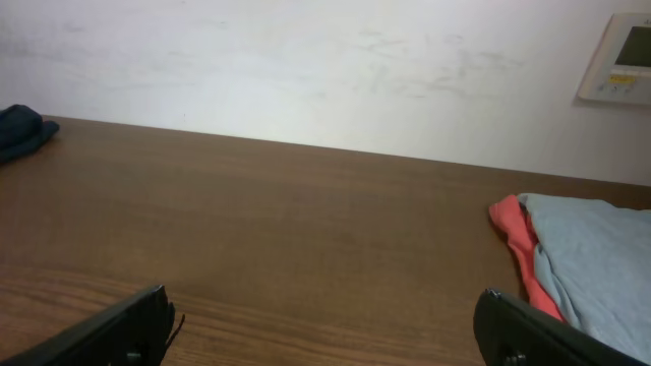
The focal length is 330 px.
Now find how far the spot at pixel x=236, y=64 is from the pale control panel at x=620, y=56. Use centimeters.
60.2
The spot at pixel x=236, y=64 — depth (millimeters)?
584
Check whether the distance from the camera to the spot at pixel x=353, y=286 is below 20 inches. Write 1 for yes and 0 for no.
1
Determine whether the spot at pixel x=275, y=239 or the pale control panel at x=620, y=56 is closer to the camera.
spot at pixel x=275, y=239
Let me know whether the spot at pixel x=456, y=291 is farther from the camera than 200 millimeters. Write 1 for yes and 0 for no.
1
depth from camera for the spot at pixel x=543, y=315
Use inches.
2.9
